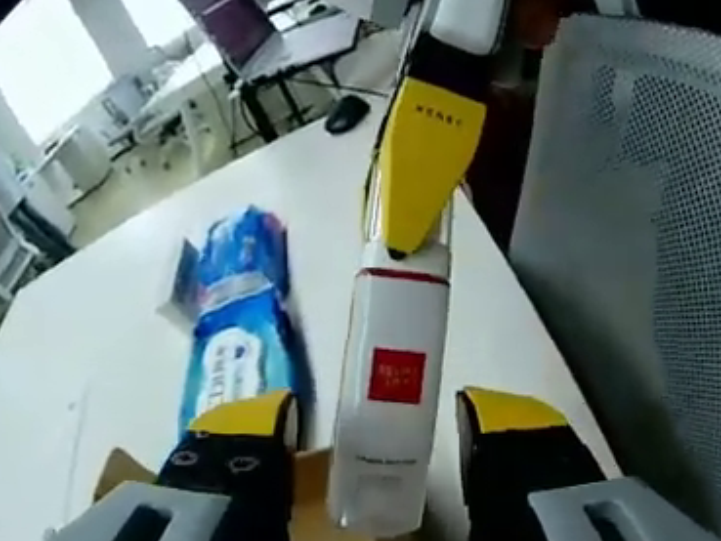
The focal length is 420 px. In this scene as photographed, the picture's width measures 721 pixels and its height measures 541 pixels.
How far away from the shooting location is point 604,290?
0.26 metres

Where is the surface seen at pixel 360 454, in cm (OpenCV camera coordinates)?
(0.0, 5.1, 10.6)

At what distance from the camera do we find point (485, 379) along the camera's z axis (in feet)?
0.98

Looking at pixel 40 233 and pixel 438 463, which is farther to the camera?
pixel 40 233

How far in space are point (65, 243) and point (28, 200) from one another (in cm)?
54.7

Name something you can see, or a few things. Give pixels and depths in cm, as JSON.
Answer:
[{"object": "white bottle", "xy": [395, 383], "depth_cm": 10.9}]

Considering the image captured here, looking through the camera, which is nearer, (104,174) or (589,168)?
(589,168)

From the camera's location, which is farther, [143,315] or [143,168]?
[143,168]

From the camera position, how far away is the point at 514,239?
0.35m

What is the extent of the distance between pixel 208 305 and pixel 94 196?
449.6cm

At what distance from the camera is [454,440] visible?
279 millimetres

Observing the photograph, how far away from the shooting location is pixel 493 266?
364 mm

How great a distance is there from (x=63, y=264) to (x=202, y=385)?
77.8cm

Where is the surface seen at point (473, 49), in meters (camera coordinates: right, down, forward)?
(0.033, -0.064, 0.106)

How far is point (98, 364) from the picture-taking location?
0.51 meters

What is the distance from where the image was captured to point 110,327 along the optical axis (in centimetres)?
56.3

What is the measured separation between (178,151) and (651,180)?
3.86m

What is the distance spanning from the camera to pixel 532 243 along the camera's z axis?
0.33 meters
